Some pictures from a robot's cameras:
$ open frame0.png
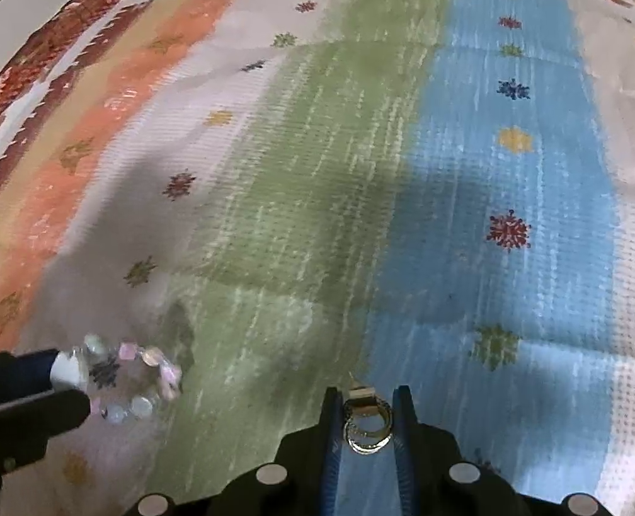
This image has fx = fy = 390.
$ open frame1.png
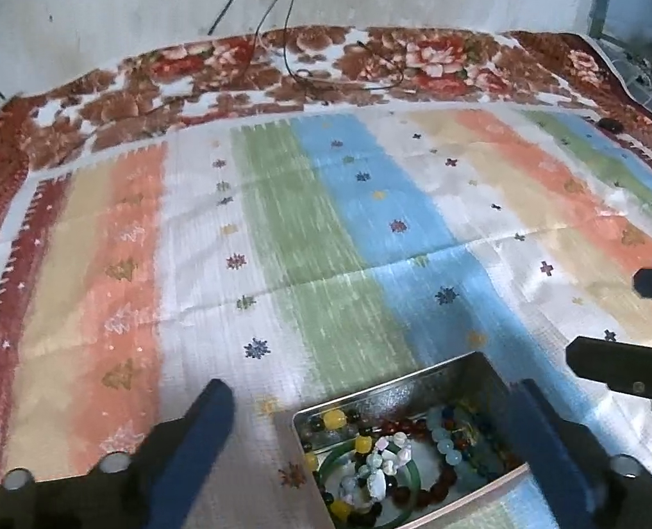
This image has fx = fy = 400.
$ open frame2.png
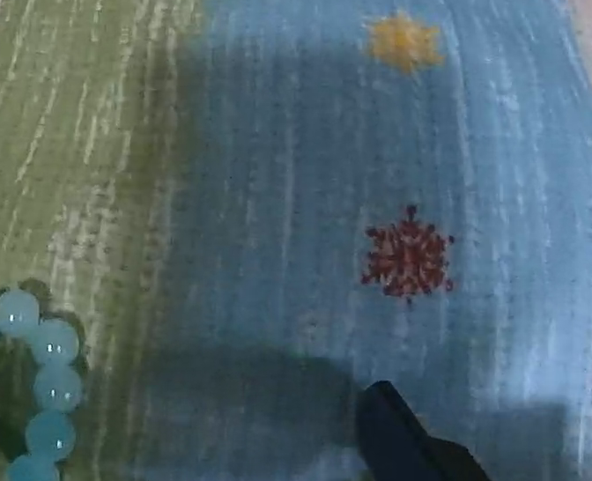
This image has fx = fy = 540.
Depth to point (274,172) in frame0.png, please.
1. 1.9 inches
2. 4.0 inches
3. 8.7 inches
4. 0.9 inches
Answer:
3
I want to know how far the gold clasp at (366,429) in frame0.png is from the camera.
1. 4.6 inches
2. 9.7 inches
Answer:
1
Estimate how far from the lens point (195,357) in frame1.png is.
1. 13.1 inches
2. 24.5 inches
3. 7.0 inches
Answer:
1
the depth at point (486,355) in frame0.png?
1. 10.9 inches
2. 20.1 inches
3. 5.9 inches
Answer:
3
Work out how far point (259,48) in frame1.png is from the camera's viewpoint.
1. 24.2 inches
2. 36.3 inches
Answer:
2
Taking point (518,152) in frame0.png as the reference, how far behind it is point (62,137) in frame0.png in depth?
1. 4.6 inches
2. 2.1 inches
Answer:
1
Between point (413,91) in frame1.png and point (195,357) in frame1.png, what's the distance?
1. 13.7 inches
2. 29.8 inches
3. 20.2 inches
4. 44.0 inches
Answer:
2
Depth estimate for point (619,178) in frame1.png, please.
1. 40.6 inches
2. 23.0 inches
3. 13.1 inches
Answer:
2
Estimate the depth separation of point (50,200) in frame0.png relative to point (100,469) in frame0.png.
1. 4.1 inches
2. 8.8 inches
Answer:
1
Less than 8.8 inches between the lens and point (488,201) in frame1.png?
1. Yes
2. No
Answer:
2
